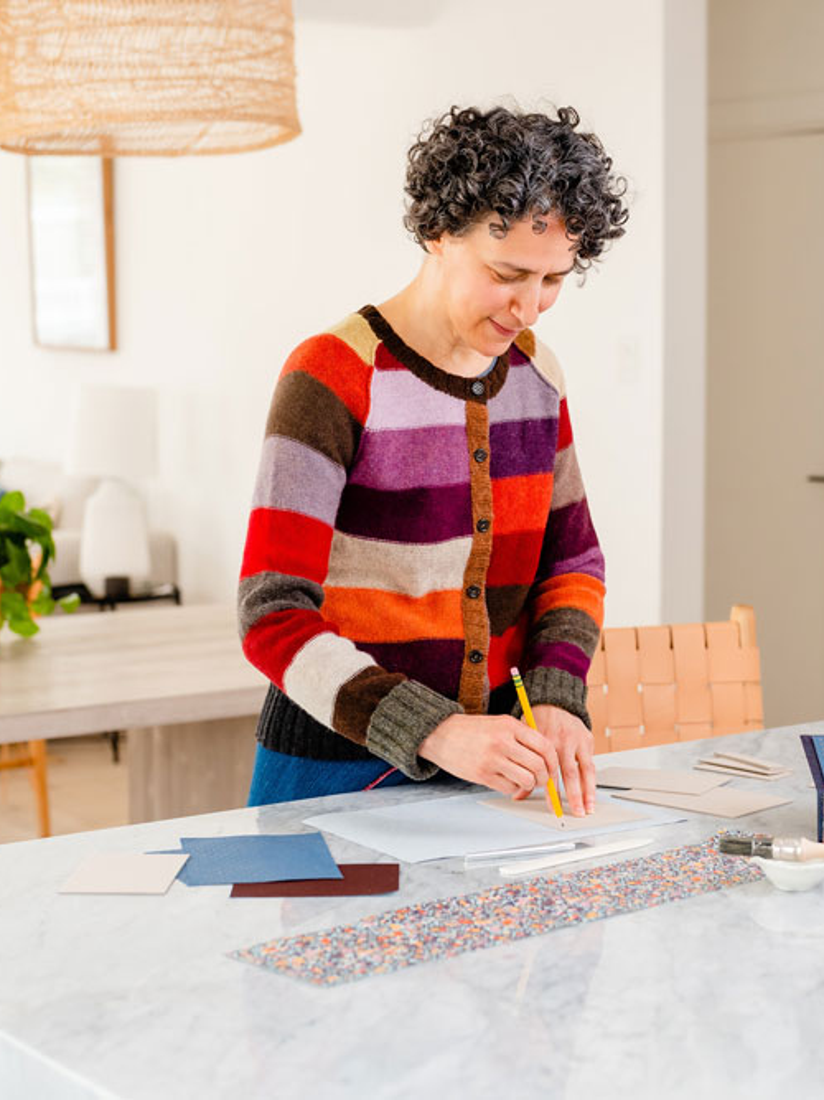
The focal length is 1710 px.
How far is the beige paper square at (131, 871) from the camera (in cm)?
143.3
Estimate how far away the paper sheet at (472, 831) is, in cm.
158.8
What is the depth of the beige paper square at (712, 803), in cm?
168.6
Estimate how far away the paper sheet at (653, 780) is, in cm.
177.0
